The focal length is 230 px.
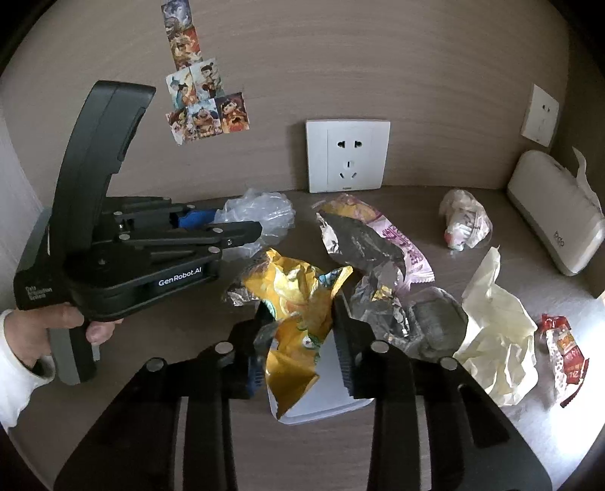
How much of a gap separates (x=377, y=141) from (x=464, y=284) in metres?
0.159

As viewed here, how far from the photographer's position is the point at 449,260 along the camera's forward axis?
0.179 metres

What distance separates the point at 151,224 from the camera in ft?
0.480

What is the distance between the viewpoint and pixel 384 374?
0.064m

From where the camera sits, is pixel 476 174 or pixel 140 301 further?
pixel 476 174

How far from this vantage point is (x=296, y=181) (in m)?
0.252

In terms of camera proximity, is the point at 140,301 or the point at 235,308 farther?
the point at 235,308

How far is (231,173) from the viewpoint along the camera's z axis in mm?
240

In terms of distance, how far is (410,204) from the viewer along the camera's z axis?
9.16 inches

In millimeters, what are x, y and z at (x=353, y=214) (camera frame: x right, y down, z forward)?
(38, -25, 167)

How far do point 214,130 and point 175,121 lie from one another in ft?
0.149

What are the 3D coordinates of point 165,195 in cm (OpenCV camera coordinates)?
(-17.5, -6.7, 25.4)

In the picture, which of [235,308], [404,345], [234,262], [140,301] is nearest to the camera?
[140,301]

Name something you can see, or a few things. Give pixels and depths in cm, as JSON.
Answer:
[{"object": "yellow chip bag", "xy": [299, 306], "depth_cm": 11.3}]

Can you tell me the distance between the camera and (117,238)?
99 mm

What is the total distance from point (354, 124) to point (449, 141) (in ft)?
0.398

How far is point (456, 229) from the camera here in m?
0.171

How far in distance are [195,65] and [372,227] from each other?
0.211 metres
